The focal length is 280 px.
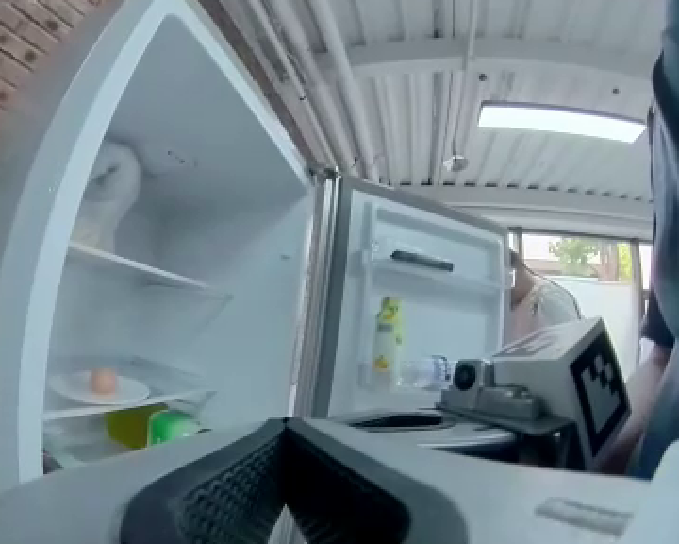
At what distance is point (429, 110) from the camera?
2.115 meters

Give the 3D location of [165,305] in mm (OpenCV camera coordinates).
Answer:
(-408, 77, 587)

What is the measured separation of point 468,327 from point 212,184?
2.025 feet

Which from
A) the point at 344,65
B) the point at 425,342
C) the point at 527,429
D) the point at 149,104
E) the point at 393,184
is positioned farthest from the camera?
the point at 393,184

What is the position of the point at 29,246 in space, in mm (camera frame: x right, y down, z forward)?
(-176, -17, 107)

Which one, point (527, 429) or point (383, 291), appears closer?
point (527, 429)

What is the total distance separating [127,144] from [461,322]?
2.357ft

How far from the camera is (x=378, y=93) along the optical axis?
6.474ft

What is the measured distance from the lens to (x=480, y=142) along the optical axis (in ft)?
7.916

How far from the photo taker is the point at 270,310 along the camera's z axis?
0.534m

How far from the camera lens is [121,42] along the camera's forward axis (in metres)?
0.147

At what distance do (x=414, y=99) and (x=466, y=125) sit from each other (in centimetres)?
54.7

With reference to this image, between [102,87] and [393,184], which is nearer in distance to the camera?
[102,87]

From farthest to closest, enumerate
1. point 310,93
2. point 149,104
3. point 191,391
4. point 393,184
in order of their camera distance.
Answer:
point 393,184, point 310,93, point 191,391, point 149,104

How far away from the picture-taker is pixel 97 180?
1.082 feet

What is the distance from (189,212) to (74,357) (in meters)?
0.428

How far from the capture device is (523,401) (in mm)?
116

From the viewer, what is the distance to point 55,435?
0.345 m

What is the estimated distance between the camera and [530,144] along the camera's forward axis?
2.313 meters

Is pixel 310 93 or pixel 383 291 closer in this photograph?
pixel 383 291

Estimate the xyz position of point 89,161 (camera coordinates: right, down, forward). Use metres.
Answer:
(-0.169, -0.080, 0.145)

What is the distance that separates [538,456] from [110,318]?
2.445 ft

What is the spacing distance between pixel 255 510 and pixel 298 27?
1.620m
